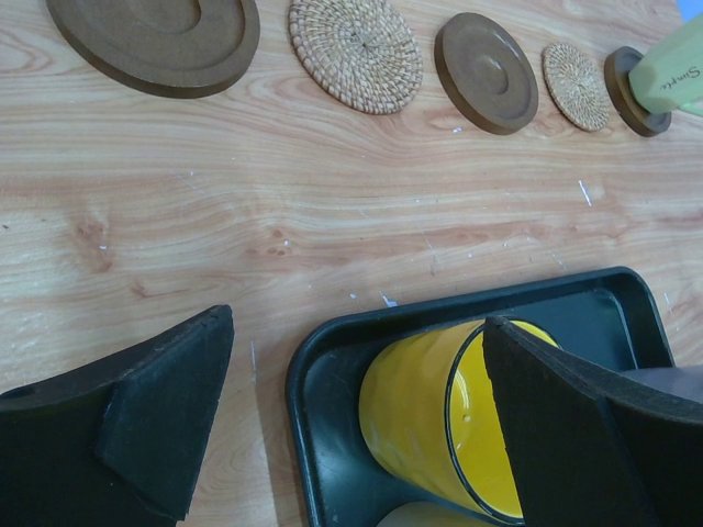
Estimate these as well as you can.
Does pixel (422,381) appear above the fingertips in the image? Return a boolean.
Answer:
False.
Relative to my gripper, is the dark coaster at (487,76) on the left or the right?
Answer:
That's right.
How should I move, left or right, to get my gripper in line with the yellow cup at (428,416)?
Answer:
Right, that's it.
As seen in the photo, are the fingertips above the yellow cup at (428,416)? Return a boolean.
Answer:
True.
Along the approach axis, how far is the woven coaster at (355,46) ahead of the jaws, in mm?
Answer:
Still 231 mm.
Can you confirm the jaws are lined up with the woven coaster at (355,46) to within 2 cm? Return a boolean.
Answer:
true
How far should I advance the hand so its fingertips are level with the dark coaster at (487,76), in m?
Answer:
0.280 m.
